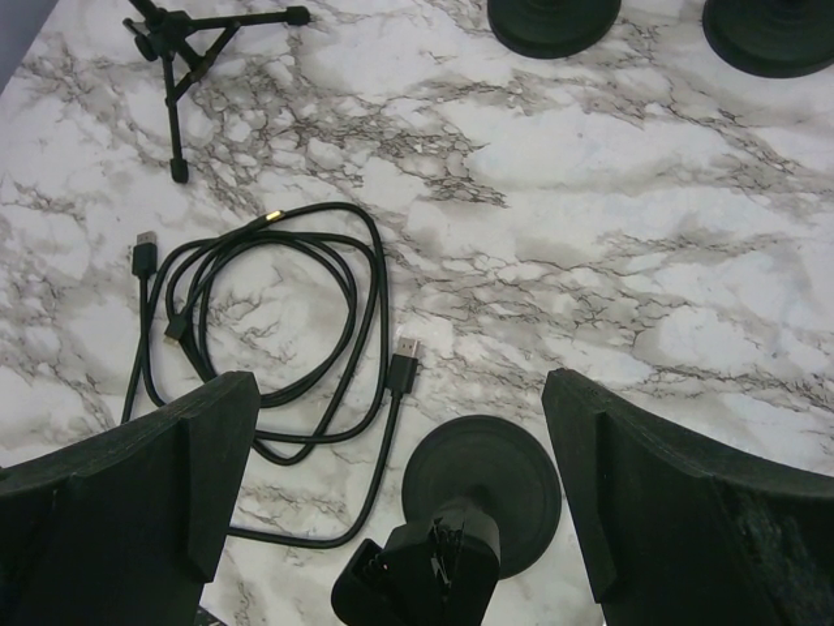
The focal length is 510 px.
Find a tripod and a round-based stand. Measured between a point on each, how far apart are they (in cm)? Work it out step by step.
Tripod: pixel (160, 39), depth ≈ 42.4 cm
Round-based stand: pixel (482, 459), depth ≈ 35.0 cm
Gap across the image ≈ 42.0 cm
Depth gap = 42.4 − 35.0 = 7.4 cm
Distance = √(gap across the image² + depth gap²) = √(42.0² + 7.4²) = 42.6 cm
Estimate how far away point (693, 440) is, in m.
0.090
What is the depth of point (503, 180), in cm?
40.7
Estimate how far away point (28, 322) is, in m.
0.468
